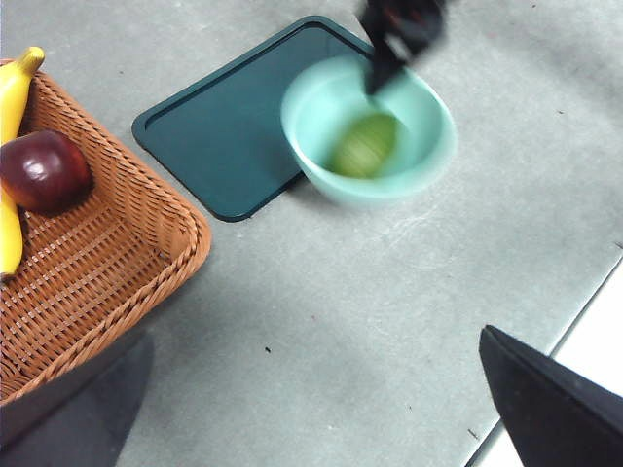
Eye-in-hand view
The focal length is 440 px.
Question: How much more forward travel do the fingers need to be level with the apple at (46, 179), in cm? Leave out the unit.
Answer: 23.1

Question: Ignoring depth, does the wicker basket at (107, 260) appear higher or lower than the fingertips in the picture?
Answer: higher

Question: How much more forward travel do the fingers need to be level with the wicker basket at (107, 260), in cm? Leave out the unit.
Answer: 23.0

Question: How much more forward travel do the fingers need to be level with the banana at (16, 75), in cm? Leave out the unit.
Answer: 28.9

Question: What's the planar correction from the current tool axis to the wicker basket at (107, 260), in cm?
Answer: 17.5 to the left / 7.7 down

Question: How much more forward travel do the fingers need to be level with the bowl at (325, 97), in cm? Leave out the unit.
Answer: 27.6

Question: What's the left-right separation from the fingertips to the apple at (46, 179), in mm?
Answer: 211 to the left

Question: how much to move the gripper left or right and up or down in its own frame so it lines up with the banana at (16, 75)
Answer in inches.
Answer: 10.0 to the left / 2.6 up

